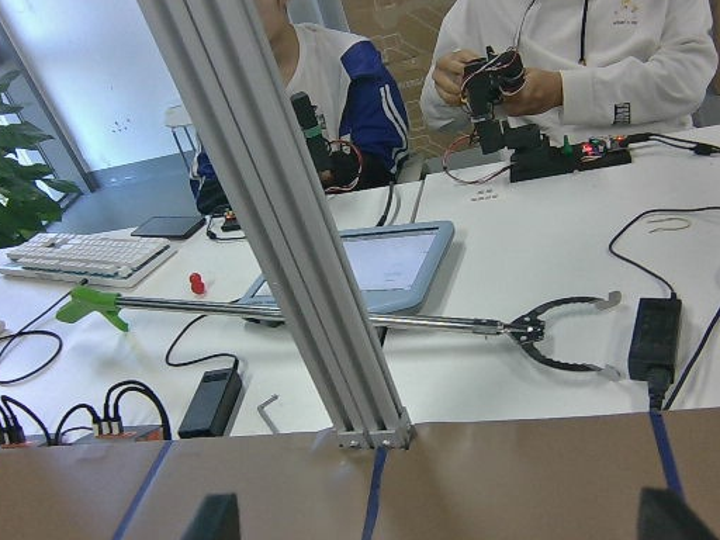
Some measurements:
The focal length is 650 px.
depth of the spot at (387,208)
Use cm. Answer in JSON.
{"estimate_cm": 112.0}

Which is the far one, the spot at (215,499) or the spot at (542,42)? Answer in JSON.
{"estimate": "spot at (542,42)"}

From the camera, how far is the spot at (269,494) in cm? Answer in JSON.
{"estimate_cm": 59.7}

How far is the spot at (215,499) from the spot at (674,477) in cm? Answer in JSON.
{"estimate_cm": 45.1}

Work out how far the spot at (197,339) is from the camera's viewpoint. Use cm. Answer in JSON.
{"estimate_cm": 97.8}

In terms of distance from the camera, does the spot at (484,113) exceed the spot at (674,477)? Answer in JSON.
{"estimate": true}

